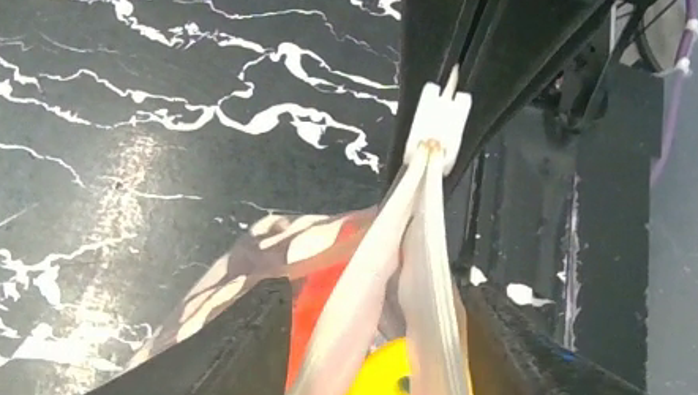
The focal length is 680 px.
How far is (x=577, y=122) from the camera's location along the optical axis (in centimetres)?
43.8

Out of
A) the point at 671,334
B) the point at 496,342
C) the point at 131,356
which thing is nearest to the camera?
the point at 496,342

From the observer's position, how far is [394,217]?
132 millimetres

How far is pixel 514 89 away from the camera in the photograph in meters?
0.129

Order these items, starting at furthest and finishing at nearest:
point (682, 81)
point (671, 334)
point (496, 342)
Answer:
1. point (682, 81)
2. point (671, 334)
3. point (496, 342)

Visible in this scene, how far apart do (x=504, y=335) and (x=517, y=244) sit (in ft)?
1.021

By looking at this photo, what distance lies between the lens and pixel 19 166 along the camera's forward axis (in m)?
0.361

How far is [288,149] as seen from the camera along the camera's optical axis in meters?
0.397

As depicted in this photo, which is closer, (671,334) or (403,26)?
(403,26)

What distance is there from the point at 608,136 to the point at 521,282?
0.407ft

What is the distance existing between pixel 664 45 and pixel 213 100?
12.76 inches

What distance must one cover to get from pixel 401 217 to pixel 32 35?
1.070 ft

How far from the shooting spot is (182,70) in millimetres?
398

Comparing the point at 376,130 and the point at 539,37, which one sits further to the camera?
the point at 376,130

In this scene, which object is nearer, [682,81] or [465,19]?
[465,19]

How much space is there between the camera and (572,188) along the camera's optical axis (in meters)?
0.432

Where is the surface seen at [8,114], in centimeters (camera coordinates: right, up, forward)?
(-17.8, 4.3, 36.8)

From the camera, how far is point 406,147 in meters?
0.145

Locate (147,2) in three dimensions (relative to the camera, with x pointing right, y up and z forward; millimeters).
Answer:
(-117, 114, 408)

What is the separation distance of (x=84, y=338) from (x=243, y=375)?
0.877 feet

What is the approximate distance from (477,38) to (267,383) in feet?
0.242

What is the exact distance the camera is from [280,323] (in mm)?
133

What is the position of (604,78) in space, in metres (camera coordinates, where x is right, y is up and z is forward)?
(0.175, 0.082, 0.461)
